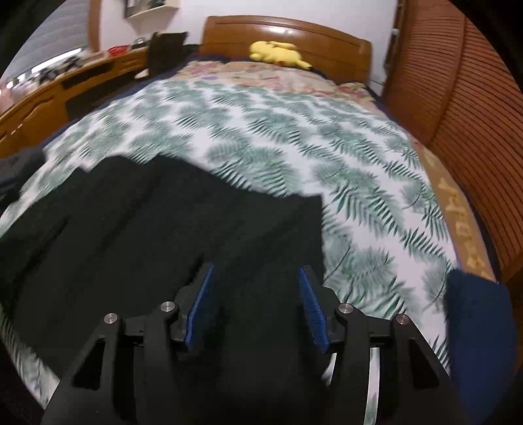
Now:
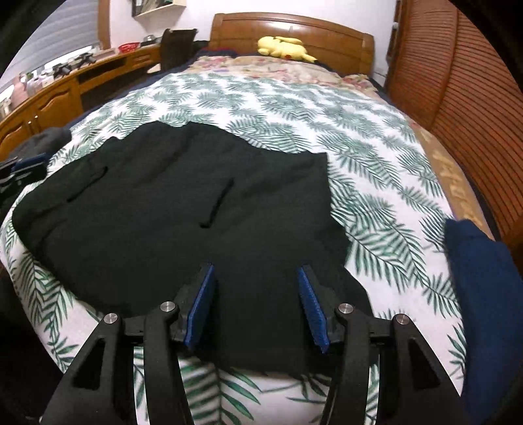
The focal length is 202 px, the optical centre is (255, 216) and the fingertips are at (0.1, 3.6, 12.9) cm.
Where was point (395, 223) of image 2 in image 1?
[394, 284]
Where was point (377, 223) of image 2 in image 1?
[374, 288]
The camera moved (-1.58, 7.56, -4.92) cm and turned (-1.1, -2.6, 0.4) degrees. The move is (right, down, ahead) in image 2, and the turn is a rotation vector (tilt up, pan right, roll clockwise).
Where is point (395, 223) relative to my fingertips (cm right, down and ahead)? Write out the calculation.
Match in image 1: (394, 284)
Lens distortion: too large to triangulate
Depth ≈ 25.9 cm
Right of the camera ≈ 21.6 cm
Down from the camera ≈ 1.0 cm
From the fingertips = (right, down, depth) - fingertips = (21.6, 1.0, 25.9) - (0.1, 3.6, 12.9) = (21.5, -2.6, 13.0) cm
If I closed now, would that point be between the fingertips? no
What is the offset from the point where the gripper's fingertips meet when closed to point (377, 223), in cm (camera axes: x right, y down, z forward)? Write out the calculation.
Match in image 1: (374, 288)
Lens distortion: too large to triangulate
Depth ≈ 25.6 cm
Right of the camera ≈ 17.7 cm
Down from the camera ≈ 1.0 cm
From the fingertips = (right, down, depth) - fingertips = (17.7, 1.0, 25.6) - (0.1, 3.6, 12.9) = (17.6, -2.6, 12.7) cm
If I closed now, would that point be between the fingertips? no
